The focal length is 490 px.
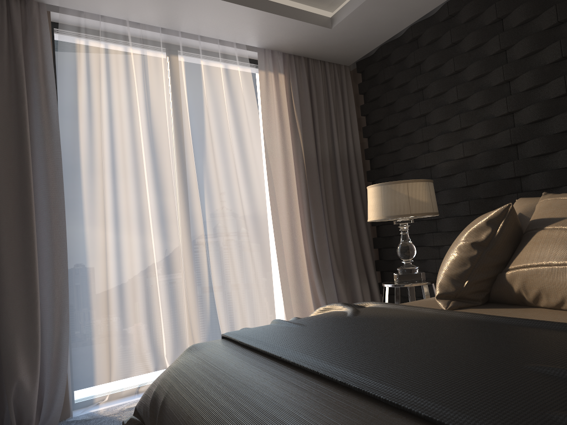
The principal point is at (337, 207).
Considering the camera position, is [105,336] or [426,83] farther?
[426,83]

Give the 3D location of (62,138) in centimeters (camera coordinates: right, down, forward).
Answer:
(-167, -42, 297)

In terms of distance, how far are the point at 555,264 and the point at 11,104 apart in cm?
293

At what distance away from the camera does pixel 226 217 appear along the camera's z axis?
3.63m

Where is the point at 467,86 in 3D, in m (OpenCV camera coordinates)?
(0.88, -0.82, 3.29)

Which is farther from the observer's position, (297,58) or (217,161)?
(297,58)

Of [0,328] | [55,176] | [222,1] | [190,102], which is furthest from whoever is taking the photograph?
[190,102]

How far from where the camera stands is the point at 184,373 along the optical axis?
1580 mm

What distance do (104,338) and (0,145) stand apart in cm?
126

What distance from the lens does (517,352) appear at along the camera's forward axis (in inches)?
42.2

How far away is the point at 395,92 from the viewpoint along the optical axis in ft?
13.0

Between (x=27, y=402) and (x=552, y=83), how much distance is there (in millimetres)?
3296

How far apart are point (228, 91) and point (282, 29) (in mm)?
620

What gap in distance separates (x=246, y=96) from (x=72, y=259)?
175cm

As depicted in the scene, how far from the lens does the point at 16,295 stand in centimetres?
260

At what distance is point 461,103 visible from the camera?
11.1 feet

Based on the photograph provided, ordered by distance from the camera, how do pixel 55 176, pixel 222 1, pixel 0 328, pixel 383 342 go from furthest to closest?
1. pixel 222 1
2. pixel 55 176
3. pixel 0 328
4. pixel 383 342

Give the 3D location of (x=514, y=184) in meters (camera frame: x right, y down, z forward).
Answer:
(1.10, -0.15, 3.02)

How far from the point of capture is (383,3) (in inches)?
132

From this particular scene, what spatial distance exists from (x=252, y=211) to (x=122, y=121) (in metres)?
1.12

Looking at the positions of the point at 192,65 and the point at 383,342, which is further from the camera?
the point at 192,65

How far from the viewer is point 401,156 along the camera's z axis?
12.9ft

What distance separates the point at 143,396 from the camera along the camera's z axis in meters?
1.82
